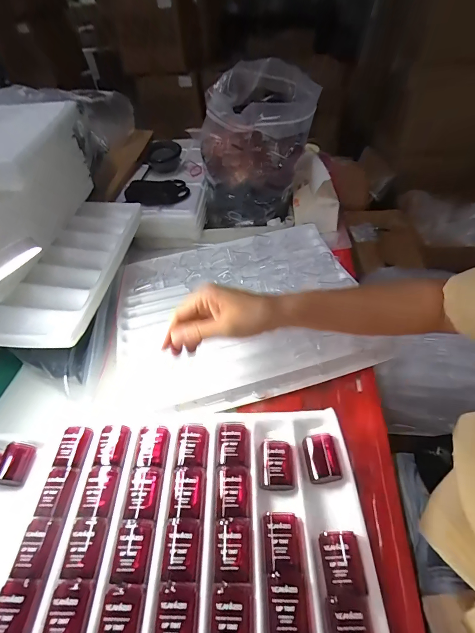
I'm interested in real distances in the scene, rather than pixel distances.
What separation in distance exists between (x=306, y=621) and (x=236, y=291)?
0.867 feet

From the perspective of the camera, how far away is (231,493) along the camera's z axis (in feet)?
0.951

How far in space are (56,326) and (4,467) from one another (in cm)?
16.4

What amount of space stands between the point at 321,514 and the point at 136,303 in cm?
40.8

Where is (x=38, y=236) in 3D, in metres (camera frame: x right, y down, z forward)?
(-0.310, -0.125, 0.500)

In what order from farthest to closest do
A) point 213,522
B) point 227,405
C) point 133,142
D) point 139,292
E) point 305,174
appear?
point 133,142 > point 305,174 > point 139,292 > point 227,405 > point 213,522

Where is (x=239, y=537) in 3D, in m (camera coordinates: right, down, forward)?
(0.001, 0.183, 0.268)

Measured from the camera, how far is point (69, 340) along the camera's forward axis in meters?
0.402

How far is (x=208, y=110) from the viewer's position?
531 millimetres

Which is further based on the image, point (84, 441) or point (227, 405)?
point (227, 405)

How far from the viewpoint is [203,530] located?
27.6cm

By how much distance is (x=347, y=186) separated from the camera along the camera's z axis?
1.412 m

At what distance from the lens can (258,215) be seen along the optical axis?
0.665 metres

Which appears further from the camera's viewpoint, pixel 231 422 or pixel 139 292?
pixel 139 292

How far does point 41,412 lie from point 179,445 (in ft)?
0.821

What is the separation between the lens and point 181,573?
0.842 ft

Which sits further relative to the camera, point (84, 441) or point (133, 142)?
point (133, 142)

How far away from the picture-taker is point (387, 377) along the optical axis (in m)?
0.630

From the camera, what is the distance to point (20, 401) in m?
0.471

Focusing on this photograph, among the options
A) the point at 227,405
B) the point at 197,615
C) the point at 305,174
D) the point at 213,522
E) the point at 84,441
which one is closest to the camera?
the point at 197,615

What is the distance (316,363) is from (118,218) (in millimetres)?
419

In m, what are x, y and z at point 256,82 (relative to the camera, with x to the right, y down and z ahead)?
(0.039, -0.475, 0.650)

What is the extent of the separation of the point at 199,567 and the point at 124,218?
522 mm
